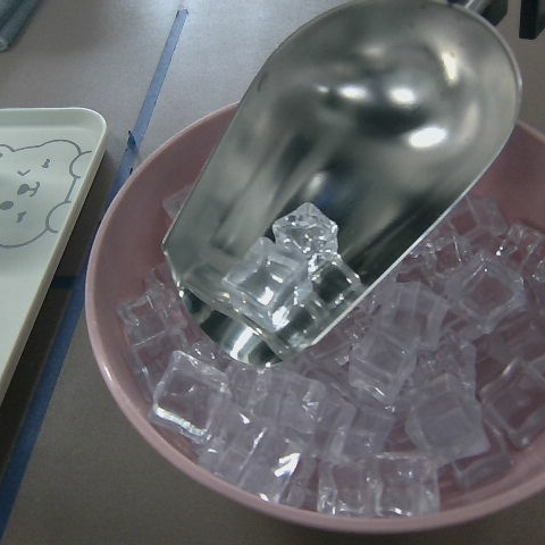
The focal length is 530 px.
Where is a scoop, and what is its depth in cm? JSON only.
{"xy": [382, 108], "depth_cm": 18.4}
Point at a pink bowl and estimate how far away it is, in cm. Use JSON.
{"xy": [541, 187], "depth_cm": 23.4}
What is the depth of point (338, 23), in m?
0.197
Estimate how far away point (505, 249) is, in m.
0.235
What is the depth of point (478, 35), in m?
0.181
